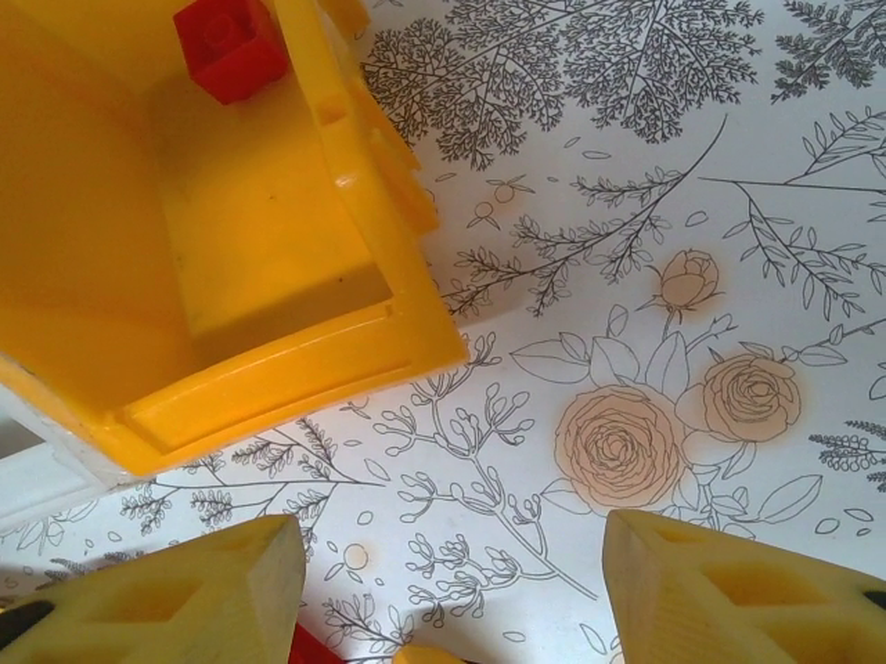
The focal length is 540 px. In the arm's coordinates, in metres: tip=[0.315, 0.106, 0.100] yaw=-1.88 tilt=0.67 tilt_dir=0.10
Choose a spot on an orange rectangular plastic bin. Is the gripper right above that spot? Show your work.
Orange rectangular plastic bin: pixel (213, 273)
Where the gripper would land: (531, 483)
Gap right in the image ~ -0.120 m
Gap up in the image ~ 0.080 m
Image right, in the arm's axes = (cos(yaw), sin(yaw)) = (cos(-1.88), sin(-1.88)) = (-0.304, -0.953)
Image up, in the arm's axes = (-sin(yaw), cos(yaw)) = (0.953, -0.304)
Move = gap right * image right + gap up * image up = -0.120 * (-0.304, -0.953) + 0.080 * (0.953, -0.304) = (0.113, 0.090) m
New position = tip + move = (0.315, 0.106) + (0.113, 0.090) = (0.428, 0.196) m
Length of the move = sqrt(0.113**2 + 0.090**2) = 0.144 m
Lined up (within 0.02 m)? 0.144 >= 0.02, so no
